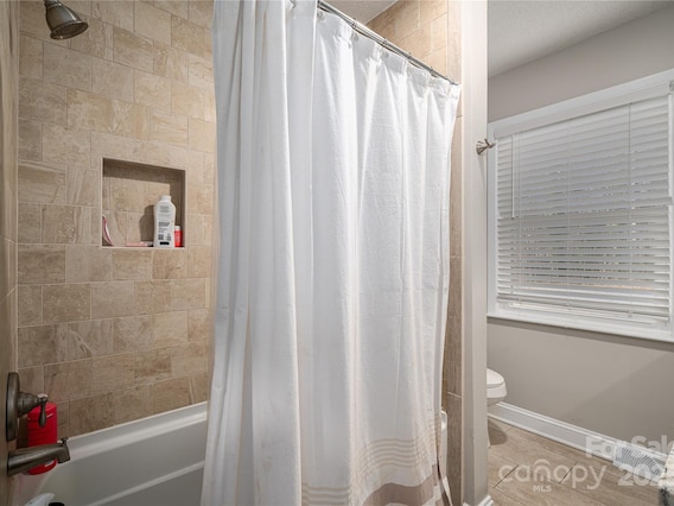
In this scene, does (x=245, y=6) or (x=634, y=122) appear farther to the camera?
(x=634, y=122)

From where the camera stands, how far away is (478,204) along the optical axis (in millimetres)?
1515

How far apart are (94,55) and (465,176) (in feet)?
5.59

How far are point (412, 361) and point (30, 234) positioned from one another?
155 cm

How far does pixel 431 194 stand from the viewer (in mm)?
1319

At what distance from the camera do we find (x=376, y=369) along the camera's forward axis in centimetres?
112

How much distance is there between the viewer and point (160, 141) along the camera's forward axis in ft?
5.11

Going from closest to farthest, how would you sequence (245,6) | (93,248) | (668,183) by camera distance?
1. (245,6)
2. (93,248)
3. (668,183)

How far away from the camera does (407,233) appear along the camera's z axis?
1196 millimetres

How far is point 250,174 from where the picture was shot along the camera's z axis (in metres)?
0.83

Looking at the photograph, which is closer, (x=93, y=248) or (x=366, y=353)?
(x=366, y=353)

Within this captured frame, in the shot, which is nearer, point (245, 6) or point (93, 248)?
point (245, 6)

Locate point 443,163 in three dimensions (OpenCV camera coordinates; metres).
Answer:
(0.43, -0.37, 1.35)

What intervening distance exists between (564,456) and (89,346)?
9.02ft

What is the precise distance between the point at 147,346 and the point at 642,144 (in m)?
3.03

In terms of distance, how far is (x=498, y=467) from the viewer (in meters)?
1.98

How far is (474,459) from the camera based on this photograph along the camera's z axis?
57.0 inches

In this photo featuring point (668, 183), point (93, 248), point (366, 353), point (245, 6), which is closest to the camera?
point (245, 6)

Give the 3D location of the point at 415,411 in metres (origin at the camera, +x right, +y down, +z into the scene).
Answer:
(0.28, 0.57, 1.19)

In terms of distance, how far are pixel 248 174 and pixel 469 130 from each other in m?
1.12

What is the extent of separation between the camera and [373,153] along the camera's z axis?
111 centimetres

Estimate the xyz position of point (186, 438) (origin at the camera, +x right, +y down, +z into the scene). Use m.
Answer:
(-0.73, 0.90, 1.56)

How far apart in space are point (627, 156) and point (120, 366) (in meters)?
3.10
